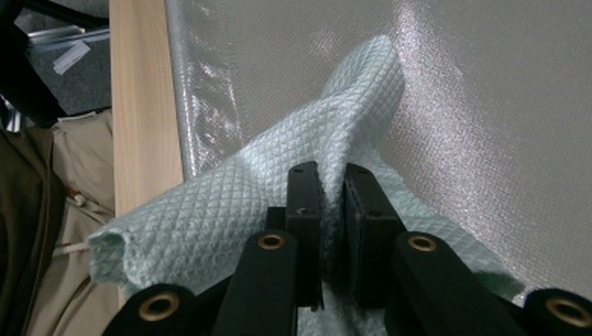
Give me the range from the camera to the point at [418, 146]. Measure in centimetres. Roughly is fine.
~32 cm
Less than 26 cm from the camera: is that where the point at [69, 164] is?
no
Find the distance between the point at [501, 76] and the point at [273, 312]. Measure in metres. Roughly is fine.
~0.39 m
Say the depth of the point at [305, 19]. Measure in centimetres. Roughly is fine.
~39 cm
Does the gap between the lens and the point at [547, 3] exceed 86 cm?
no
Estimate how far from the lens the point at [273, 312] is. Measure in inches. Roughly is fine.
~2 in
